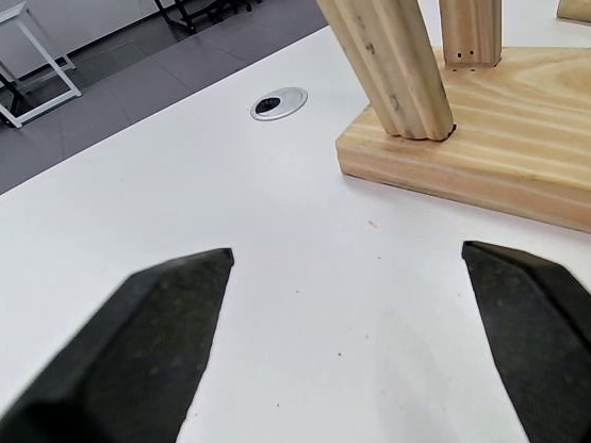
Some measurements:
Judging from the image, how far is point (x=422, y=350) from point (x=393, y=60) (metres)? Approx. 0.149 metres.
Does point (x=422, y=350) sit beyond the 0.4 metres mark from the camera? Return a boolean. False
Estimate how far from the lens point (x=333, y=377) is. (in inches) Approx. 5.9 inches.
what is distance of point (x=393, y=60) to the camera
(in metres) Approx. 0.172 metres.
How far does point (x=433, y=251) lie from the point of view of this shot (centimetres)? Approx. 18.0 centimetres.
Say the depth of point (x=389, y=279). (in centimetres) Approx. 17.7 centimetres.
